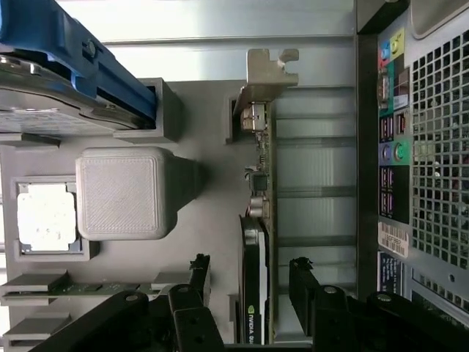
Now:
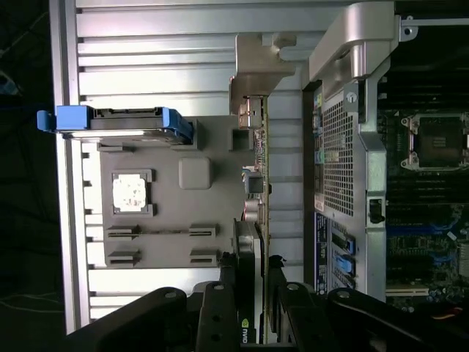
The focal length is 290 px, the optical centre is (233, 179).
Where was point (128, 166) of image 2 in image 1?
[47, 171]
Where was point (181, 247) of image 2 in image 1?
hidden
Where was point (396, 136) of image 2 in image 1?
out of view
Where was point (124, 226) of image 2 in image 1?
[41, 276]
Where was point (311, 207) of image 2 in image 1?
[372, 244]
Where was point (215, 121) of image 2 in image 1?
[202, 91]
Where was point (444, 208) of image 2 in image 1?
out of view
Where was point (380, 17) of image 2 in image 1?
out of view
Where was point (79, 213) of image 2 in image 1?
out of view
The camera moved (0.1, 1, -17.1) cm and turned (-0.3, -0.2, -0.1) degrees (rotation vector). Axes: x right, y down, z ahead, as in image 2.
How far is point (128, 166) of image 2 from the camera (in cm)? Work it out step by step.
In image 1: (47, 171)
Lens distortion: small
With the camera's turn undone = (47, 171) rotated by (0.3, 0.2, 0.1) degrees = (48, 169)
Parallax in x = 48 − 128 = -80 px
Pixels from centre = 48 − 233 = -185 px
Depth = (focal length × move right − pixels from centre × move ahead) ÷ parallax = (290 × 0.1 − (-185) × (-17.1)) ÷ (-80) = (29 − 3163.5) ÷ (-80) = -3134.5 ÷ (-80) = 39.2 cm
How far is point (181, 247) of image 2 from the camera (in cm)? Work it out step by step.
In image 1: hidden, so can't triangulate
Depth by eye ≈ 40.1 cm
